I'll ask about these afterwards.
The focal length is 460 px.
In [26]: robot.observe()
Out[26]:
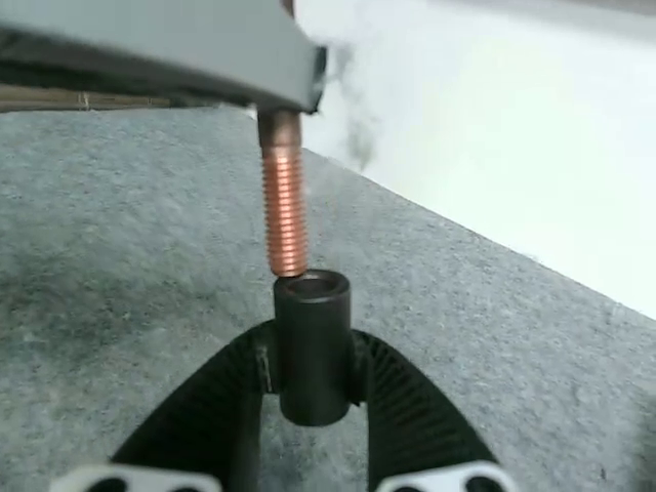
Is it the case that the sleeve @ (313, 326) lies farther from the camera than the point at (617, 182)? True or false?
false
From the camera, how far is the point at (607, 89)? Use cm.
approximately 38.9 cm
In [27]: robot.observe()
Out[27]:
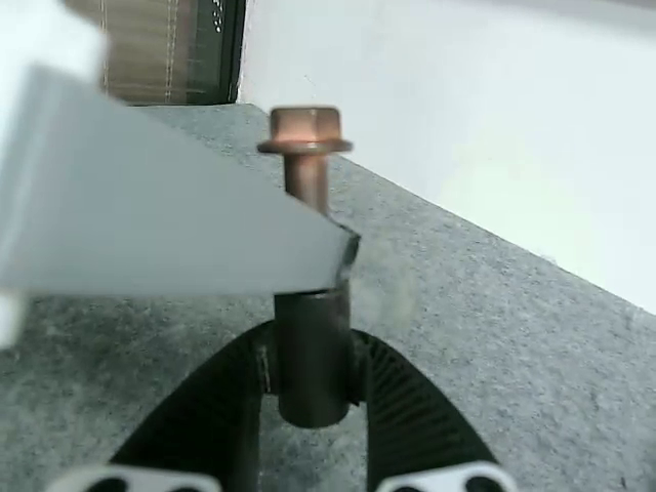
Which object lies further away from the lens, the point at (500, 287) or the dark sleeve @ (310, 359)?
the point at (500, 287)
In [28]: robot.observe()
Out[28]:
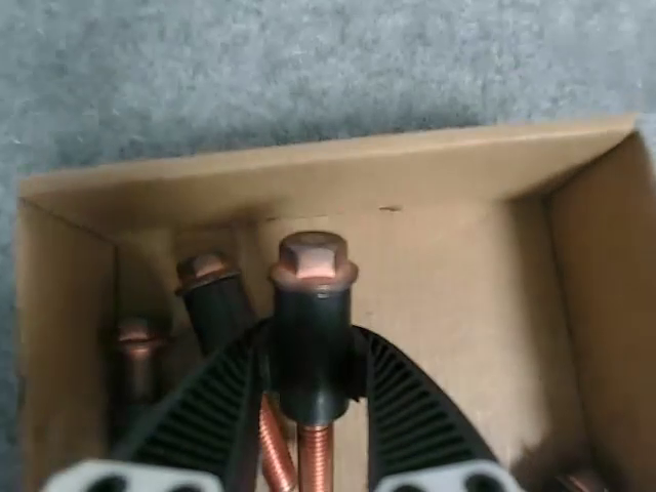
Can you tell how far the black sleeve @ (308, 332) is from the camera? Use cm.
approximately 10.9 cm
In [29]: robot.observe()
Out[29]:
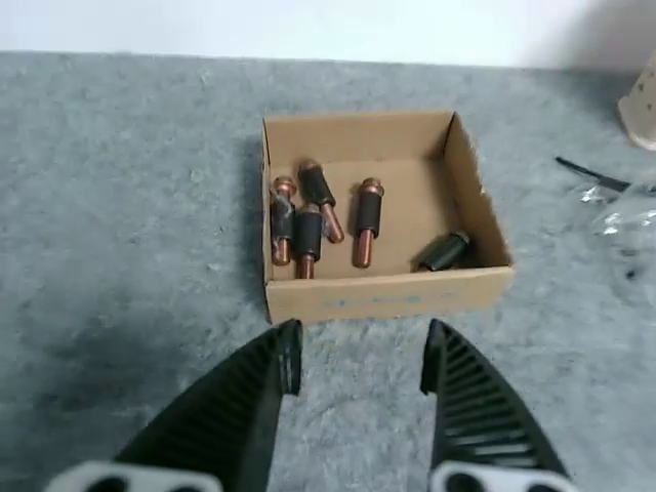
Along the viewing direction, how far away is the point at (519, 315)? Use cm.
approximately 32.7 cm
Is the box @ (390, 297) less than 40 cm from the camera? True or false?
true
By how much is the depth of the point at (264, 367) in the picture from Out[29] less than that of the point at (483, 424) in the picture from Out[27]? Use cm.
15.4 cm
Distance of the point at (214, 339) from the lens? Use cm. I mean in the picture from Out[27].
approximately 27.6 cm
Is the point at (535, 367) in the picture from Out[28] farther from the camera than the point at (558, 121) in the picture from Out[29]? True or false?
false
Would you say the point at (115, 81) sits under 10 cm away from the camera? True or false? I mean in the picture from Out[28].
false
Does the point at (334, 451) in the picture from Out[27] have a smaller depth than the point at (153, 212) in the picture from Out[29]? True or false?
true
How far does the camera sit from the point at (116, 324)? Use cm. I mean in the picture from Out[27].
approximately 27.0 cm
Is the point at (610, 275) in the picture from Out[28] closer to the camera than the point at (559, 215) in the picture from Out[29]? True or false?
true
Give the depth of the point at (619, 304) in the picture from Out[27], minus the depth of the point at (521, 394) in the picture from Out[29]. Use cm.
12.1 cm
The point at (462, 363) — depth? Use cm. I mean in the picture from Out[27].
approximately 30.3 cm
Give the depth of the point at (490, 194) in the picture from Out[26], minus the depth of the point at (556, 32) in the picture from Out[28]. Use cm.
28.5 cm
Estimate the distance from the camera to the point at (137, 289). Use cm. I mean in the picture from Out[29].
approximately 32.7 cm
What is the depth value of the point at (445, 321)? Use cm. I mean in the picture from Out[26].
approximately 34.3 cm
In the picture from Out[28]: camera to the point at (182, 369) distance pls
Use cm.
approximately 15.9 cm
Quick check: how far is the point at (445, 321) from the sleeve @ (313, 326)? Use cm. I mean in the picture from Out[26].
approximately 25.2 cm
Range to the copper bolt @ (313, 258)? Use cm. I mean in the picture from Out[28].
approximately 10.6 cm
